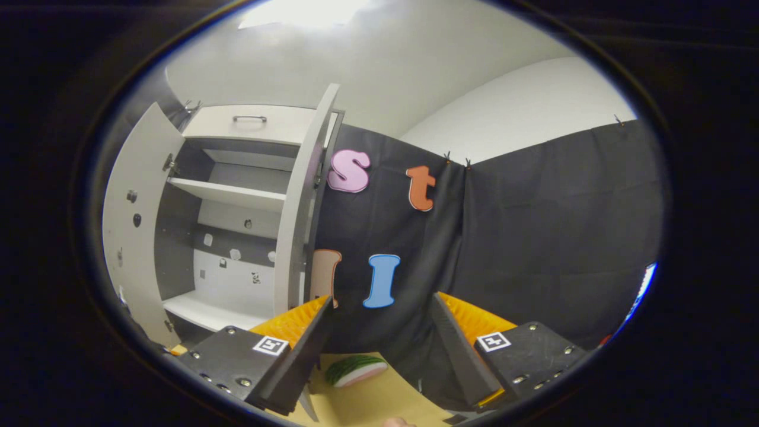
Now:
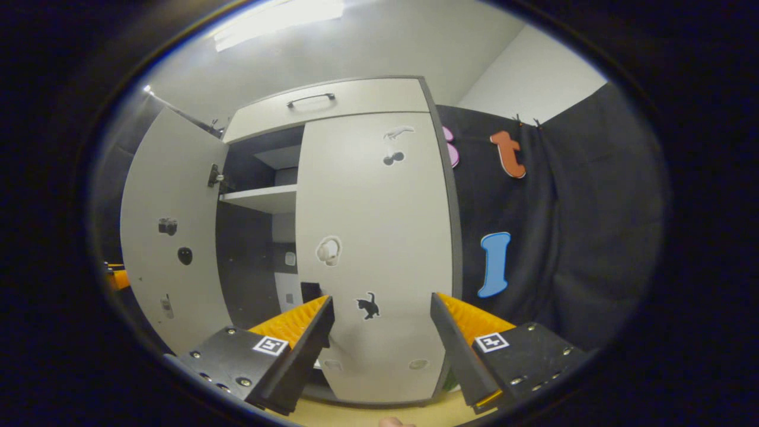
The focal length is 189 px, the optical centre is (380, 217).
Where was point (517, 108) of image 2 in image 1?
[453, 147]
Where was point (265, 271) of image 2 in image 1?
[187, 246]
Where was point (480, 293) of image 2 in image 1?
[365, 303]
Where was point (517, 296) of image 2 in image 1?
[404, 313]
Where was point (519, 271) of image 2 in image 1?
[407, 292]
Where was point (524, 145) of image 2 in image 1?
[441, 182]
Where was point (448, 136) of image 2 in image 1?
[365, 163]
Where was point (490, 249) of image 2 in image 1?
[377, 267]
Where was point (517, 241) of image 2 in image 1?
[408, 265]
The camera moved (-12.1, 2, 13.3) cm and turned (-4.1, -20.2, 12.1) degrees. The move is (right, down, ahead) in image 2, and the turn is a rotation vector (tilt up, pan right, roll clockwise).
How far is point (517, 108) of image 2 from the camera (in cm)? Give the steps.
In image 1: (453, 147)
Lens distortion: too large to triangulate
Depth by eye ≈ 85.7 cm
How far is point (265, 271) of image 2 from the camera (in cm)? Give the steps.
In image 1: (187, 246)
Lens distortion: too large to triangulate
Depth by eye ≈ 48.6 cm
